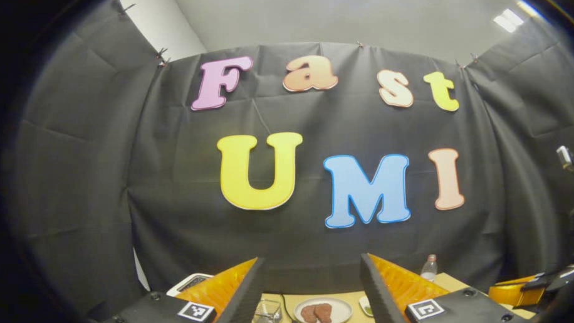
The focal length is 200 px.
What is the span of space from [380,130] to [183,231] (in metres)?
1.053

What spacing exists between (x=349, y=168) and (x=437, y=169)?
18.27 inches

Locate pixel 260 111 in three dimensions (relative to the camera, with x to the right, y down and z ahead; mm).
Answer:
(-127, -261, 902)

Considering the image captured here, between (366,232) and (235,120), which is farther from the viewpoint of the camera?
(235,120)

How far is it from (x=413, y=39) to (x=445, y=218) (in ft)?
7.885

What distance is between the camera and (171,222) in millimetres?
791

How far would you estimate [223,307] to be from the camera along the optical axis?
0.244ft

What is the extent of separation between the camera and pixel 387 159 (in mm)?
806

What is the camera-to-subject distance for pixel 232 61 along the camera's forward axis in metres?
0.968

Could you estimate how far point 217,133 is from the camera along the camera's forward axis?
2.900ft

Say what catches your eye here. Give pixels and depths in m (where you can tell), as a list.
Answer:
- small glass container (267, 314)
- plastic bottle (428, 267): 0.540 m

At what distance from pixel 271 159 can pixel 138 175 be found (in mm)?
707

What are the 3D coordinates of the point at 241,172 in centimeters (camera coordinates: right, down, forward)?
(-19.2, 5.2, 82.9)

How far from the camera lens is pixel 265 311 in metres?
0.538

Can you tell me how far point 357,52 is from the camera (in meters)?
0.932

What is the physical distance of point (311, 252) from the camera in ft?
2.512

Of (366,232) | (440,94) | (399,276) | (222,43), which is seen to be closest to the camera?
(399,276)

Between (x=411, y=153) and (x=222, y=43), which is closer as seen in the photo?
(x=411, y=153)
